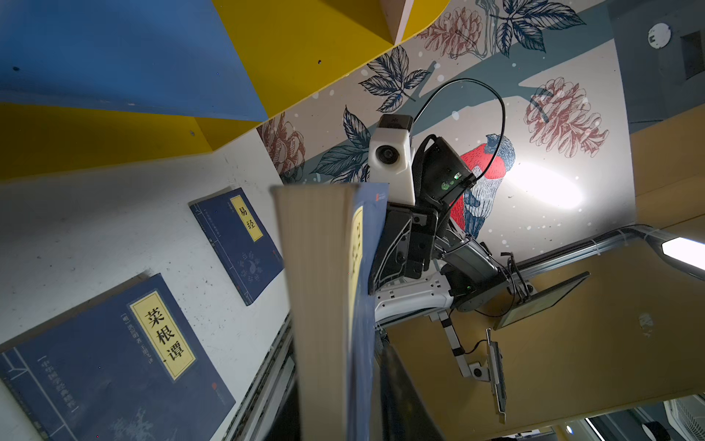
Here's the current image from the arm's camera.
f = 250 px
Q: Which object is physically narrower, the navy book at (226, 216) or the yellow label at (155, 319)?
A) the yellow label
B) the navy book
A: A) the yellow label
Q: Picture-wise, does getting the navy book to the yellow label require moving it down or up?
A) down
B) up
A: A) down
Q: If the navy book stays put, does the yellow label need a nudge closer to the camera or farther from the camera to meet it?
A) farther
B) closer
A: A) farther
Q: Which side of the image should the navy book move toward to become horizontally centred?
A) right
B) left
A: A) right
